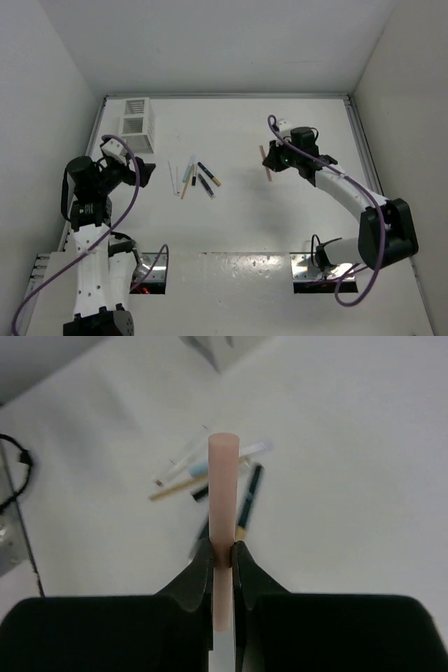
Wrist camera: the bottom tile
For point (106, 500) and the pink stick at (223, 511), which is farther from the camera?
Point (106, 500)
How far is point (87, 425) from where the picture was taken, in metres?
0.482 metres
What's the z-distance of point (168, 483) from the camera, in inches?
15.8 inches
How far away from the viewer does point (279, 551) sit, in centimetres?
33.4 centimetres
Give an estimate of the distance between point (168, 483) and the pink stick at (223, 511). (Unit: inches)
11.7 inches
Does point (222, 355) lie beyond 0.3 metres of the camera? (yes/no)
Yes
